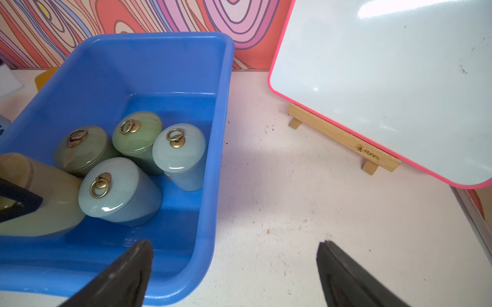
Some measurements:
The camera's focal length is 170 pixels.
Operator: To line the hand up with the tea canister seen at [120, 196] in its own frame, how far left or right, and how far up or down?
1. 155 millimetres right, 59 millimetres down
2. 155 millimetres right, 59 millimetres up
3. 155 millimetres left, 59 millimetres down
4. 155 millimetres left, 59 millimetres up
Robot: 3
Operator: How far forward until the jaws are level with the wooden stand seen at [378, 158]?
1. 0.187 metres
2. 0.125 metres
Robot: 1
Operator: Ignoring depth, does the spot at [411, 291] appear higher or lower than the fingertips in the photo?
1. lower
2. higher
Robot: 1
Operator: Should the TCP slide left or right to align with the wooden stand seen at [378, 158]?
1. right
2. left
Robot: 1
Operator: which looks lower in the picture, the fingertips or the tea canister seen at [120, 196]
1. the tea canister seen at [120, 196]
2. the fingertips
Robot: 2
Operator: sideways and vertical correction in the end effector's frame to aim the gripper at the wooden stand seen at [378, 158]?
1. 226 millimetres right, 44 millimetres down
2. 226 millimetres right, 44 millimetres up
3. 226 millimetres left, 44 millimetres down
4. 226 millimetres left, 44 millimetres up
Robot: 1
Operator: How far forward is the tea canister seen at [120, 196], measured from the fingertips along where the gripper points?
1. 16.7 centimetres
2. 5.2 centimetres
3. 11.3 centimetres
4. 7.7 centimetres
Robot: 3
